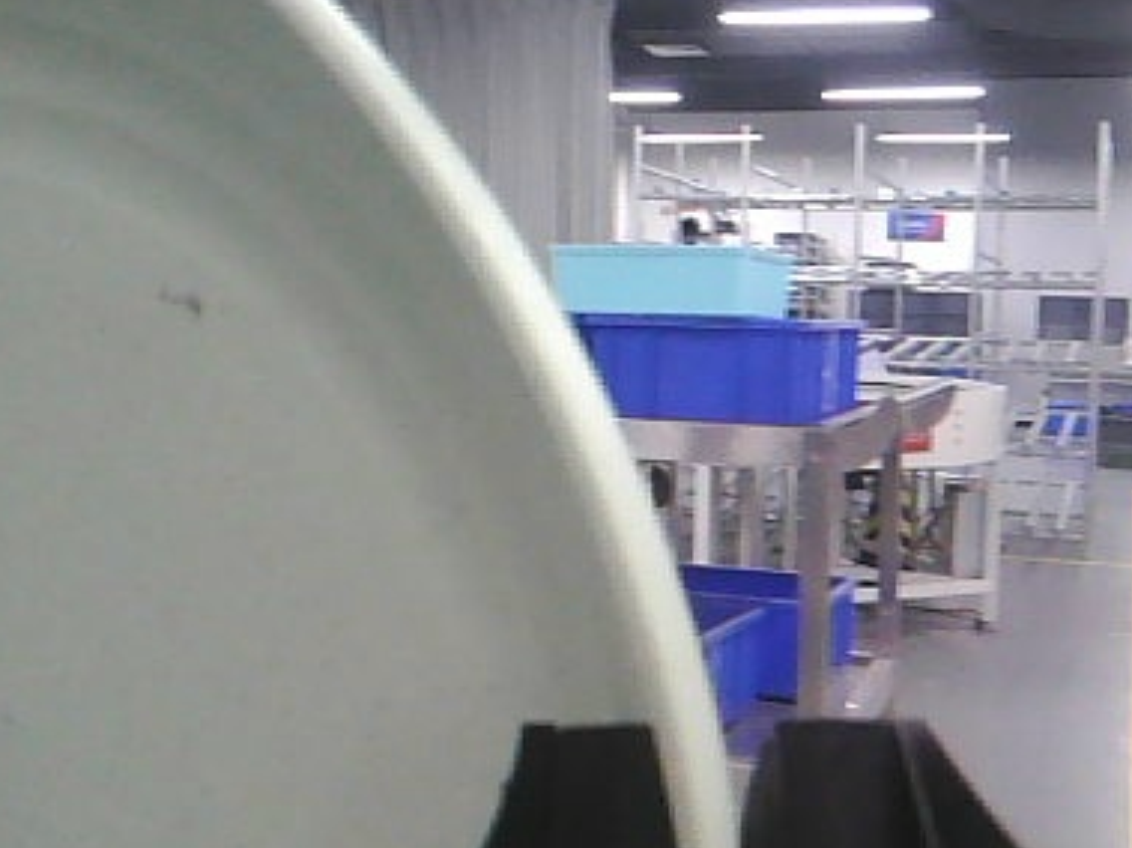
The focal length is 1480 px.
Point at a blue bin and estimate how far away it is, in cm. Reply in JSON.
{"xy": [688, 368], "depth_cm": 202.1}
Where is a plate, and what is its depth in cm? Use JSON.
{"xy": [204, 488], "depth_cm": 15.3}
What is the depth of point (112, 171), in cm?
15.1
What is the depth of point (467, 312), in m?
0.12
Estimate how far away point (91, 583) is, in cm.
15.9
